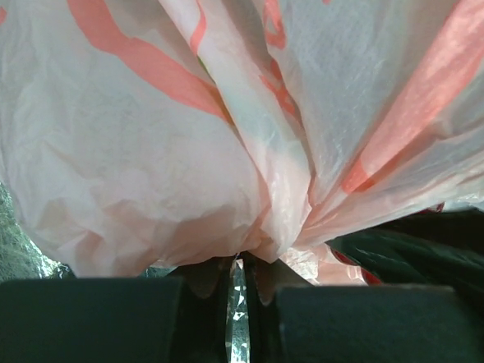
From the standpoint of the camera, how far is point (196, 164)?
0.325 ft

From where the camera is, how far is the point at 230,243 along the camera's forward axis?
0.347ft

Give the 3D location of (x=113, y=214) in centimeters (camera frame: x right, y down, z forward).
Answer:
(-4.0, 1.0, 9.9)

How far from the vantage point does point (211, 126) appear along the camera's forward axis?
100 millimetres

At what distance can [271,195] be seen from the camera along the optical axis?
0.10 m

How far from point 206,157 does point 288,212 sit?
32 mm

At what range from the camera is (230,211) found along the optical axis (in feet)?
0.34

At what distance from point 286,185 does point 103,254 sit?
6.1cm

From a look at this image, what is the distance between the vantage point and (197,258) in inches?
4.07

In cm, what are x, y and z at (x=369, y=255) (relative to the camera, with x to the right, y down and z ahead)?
(4.8, 2.8, 12.0)

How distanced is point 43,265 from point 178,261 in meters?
0.11

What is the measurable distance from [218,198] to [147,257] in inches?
1.17

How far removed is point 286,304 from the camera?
34mm

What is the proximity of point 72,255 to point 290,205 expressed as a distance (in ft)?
0.23

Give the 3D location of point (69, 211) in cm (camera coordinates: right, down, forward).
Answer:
(-5.4, 0.9, 10.0)

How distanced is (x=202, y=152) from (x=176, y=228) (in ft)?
0.08

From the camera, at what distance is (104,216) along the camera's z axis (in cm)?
9.9

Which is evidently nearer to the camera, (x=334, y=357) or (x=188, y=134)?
(x=334, y=357)

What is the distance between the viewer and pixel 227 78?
0.09 metres
